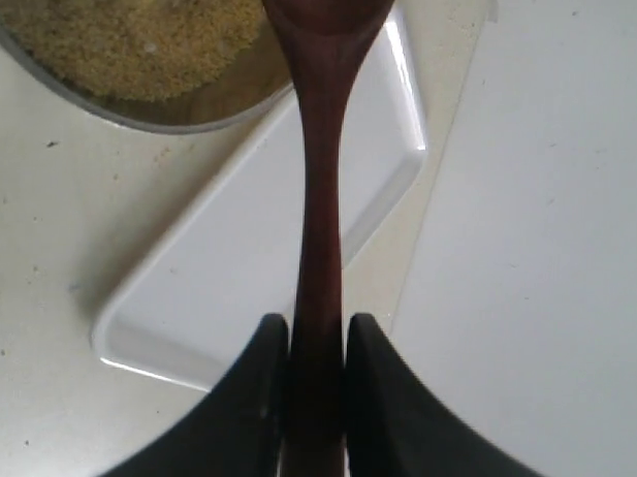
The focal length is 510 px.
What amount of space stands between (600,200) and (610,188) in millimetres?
13

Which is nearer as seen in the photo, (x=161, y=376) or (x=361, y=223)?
(x=161, y=376)

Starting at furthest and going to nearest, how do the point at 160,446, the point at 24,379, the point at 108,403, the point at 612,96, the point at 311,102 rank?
1. the point at 612,96
2. the point at 108,403
3. the point at 24,379
4. the point at 311,102
5. the point at 160,446

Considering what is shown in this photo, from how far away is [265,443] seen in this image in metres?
0.07

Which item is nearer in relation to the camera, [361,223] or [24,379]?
[24,379]

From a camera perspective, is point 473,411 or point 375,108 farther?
point 473,411

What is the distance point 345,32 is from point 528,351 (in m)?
0.45

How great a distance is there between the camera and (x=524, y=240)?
0.46 meters

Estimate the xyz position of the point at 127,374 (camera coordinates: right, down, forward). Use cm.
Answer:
(-11.2, 7.9, 30.4)

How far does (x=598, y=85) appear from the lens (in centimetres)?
36.8

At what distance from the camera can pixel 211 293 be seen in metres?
0.32

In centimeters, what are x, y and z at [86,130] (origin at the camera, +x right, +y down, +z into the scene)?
(-9.4, -4.4, 20.5)

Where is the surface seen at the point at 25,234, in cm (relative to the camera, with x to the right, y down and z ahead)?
(-11.9, -0.2, 21.0)

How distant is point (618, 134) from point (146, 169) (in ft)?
1.09

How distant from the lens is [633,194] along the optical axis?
38.0 cm

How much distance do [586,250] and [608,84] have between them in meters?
0.14

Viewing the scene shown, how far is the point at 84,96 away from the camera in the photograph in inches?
5.29

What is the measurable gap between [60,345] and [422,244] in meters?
0.38

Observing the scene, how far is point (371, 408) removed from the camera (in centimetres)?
8.2

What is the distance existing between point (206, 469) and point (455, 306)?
0.52 meters

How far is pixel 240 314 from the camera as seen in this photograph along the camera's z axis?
0.36 metres

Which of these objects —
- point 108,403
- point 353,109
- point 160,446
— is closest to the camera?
point 160,446

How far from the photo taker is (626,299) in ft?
1.36
